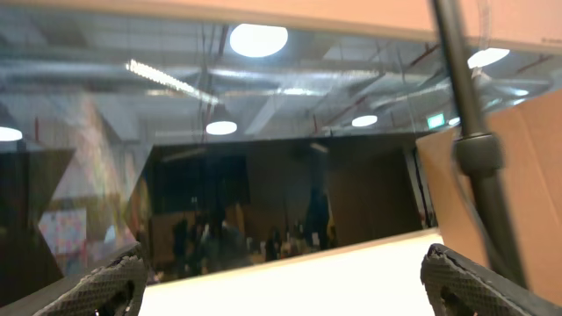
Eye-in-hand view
From where the picture was taken, the point at 93,160 is about 34 inches away.
The point at 140,190 is at a depth of 35 inches.
Between the point at 537,33 and the point at 29,199, the one that lies farther from the camera is the point at 537,33.
Looking through the camera, the point at 50,32 is about 36 inches away.
The point at 284,222 lies at roughly 40 inches from the camera.
In camera coordinates, the point at 523,153 has a depth of 34 inches.
